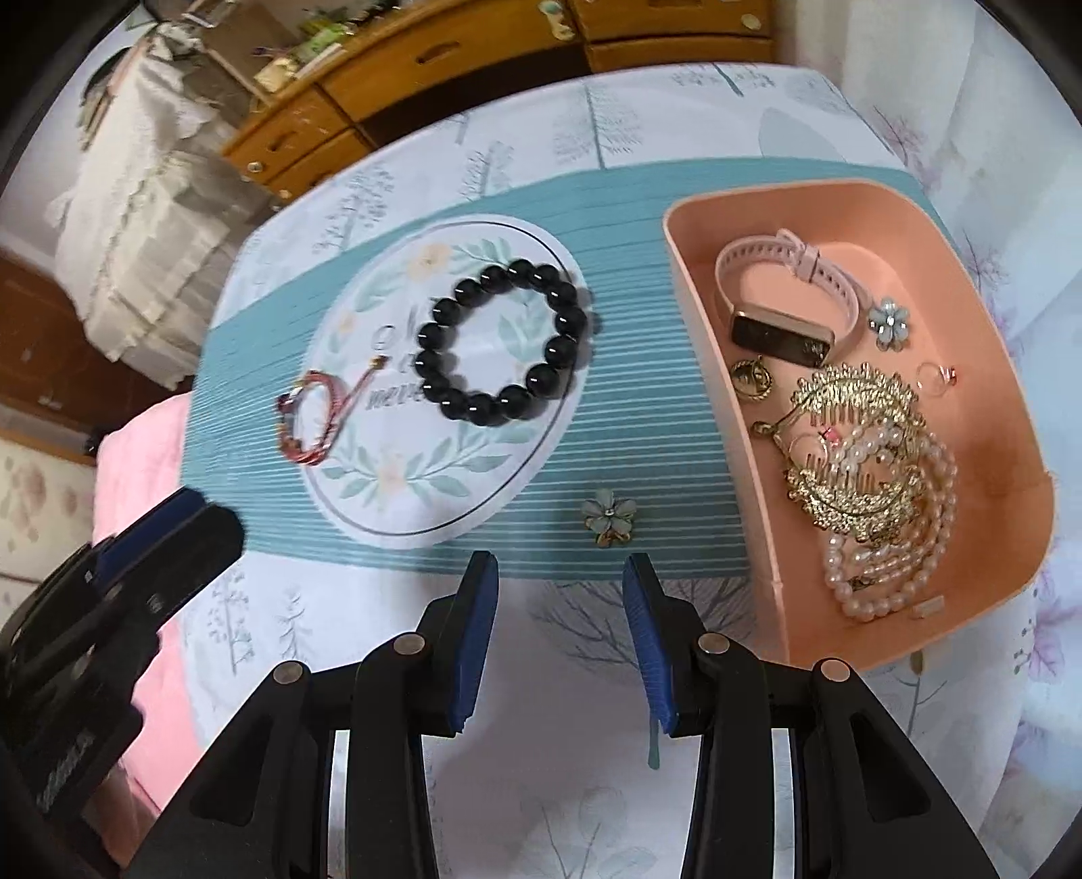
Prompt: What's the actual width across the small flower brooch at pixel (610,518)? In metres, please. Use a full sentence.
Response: Measured across, the small flower brooch at pixel (610,518) comes to 0.022 m.

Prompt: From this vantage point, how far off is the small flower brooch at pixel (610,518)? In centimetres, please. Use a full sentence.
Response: From the viewpoint of this photo, the small flower brooch at pixel (610,518) is 16.7 cm away.

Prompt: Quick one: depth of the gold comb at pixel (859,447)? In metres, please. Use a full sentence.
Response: The camera sees the gold comb at pixel (859,447) at a depth of 0.134 m.

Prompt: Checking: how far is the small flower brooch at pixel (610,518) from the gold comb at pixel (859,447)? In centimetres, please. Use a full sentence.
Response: From the small flower brooch at pixel (610,518) to the gold comb at pixel (859,447) it is 10.8 cm.

